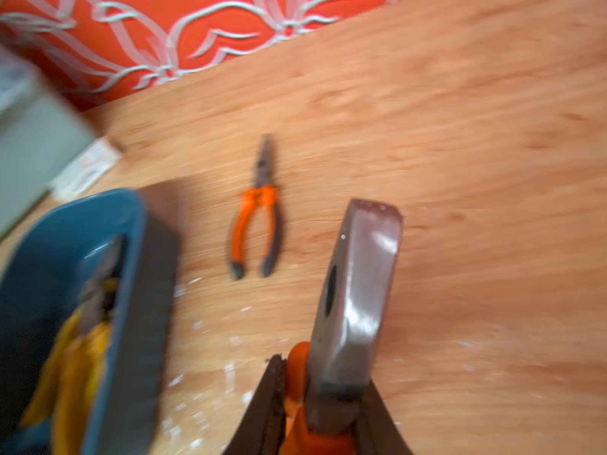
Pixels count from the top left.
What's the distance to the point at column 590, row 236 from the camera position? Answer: The depth is 18.5 cm.
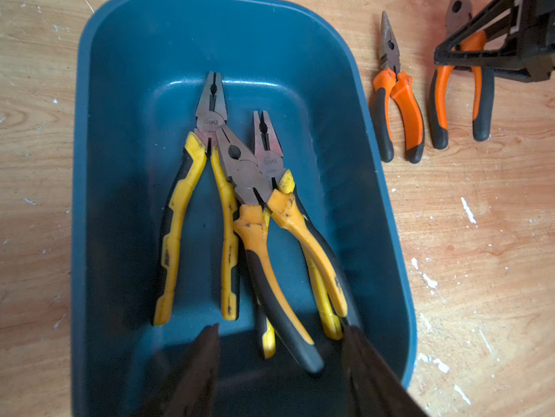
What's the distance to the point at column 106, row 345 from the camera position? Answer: The depth is 11.1 cm.
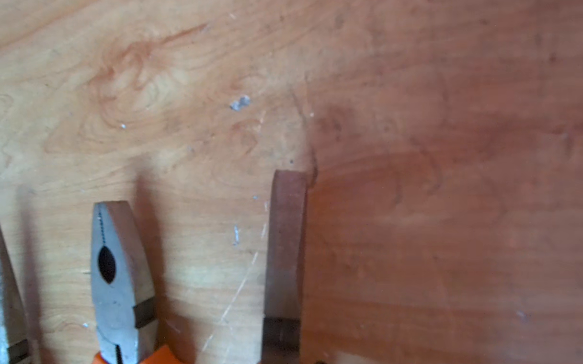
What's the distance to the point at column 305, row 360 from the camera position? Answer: The depth is 10.7 cm.
